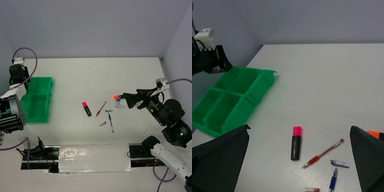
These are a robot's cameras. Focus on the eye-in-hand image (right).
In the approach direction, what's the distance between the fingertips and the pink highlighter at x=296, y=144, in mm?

The pink highlighter at x=296, y=144 is 173 millimeters ahead.

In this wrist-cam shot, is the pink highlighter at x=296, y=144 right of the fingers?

No

